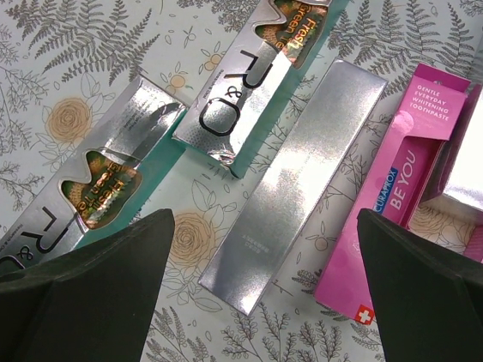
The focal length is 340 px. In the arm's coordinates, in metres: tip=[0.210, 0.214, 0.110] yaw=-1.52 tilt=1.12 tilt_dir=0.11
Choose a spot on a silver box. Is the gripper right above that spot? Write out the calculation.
Silver box: at (250, 256)
Going straight down, the gripper lands at: (276, 227)
Error right in the image ≈ -0.015 m
Error up in the image ≈ -0.016 m
Image right, in the arm's axes = (cos(yaw), sin(yaw)) = (cos(-1.52), sin(-1.52)) = (0.051, -0.999)
Image up, in the arm's axes = (-sin(yaw), cos(yaw)) = (0.999, 0.051)
Move = error right × image right + error up × image up = -0.015 × (0.051, -0.999) + (-0.016) × (0.999, 0.051) = (-0.017, 0.014) m
New position = tip + move = (0.210, 0.214) + (-0.017, 0.014) = (0.193, 0.228) m
Distance to move = √((-0.017)² + 0.014²) = 0.022 m
Lined up (within 0.02 m)? 0.022 ≥ 0.02, so no
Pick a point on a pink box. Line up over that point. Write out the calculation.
Pink box: at (431, 105)
Going straight down, the gripper lands at: (276, 227)
Error right in the image ≈ 0.100 m
Error up in the image ≈ 0.077 m
Image right, in the arm's axes = (cos(yaw), sin(yaw)) = (cos(-1.52), sin(-1.52)) = (0.051, -0.999)
Image up, in the arm's axes = (-sin(yaw), cos(yaw)) = (0.999, 0.051)
Move = error right × image right + error up × image up = 0.100 × (0.051, -0.999) + 0.077 × (0.999, 0.051) = (0.082, -0.096) m
New position = tip + move = (0.210, 0.214) + (0.082, -0.096) = (0.292, 0.118) m
Distance to move = √(0.082² + (-0.096)²) = 0.126 m
Lined up to begin with (within 0.02 m)? 0.126 ≥ 0.02, so no
